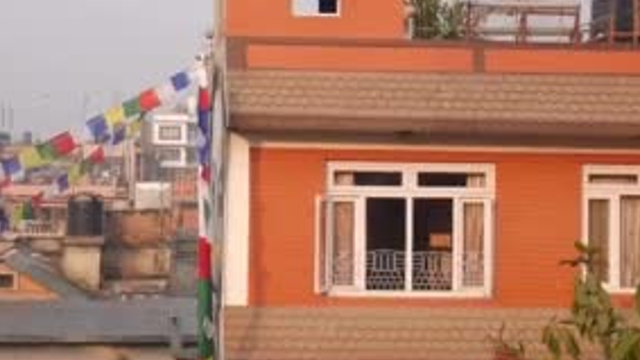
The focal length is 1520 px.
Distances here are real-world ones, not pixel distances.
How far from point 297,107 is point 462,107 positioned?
1.88 metres

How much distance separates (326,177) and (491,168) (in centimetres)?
192

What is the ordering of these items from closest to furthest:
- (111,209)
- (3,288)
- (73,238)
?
1. (3,288)
2. (73,238)
3. (111,209)

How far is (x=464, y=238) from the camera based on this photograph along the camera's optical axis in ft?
58.2

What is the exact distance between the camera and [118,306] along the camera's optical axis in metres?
29.0

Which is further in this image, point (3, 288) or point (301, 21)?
point (3, 288)

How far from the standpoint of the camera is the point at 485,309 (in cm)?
1760

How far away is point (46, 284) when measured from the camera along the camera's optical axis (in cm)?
4011

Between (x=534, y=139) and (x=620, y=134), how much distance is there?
0.96 metres

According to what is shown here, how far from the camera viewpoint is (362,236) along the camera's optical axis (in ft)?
57.4

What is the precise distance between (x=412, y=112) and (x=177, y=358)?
8.26 metres

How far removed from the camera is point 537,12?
2058 cm

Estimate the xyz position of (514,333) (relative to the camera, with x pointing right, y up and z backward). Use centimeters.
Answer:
(219, -173, -1740)

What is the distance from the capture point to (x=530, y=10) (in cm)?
2049

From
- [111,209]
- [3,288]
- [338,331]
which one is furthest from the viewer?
[111,209]

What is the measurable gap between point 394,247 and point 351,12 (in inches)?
119

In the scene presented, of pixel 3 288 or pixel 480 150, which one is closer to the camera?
pixel 480 150

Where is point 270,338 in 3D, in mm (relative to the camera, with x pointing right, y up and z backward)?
(-556, -1765, -16992)

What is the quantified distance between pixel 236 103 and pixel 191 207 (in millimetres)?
45461

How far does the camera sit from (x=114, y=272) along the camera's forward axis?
5493 centimetres

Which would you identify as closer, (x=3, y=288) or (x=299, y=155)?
(x=299, y=155)

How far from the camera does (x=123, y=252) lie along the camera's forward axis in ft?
185

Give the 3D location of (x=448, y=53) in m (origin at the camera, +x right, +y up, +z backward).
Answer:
(1.49, 1.47, -17.77)
